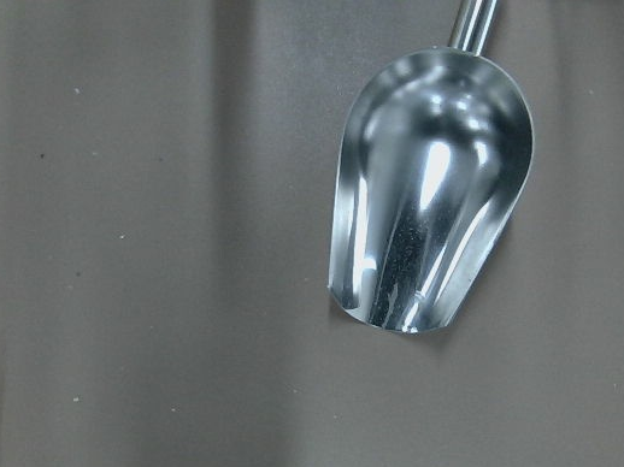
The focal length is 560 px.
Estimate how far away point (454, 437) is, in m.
0.31
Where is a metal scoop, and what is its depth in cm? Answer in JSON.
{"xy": [431, 228], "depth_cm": 29.7}
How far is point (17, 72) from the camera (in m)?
0.33
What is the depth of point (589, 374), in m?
0.32
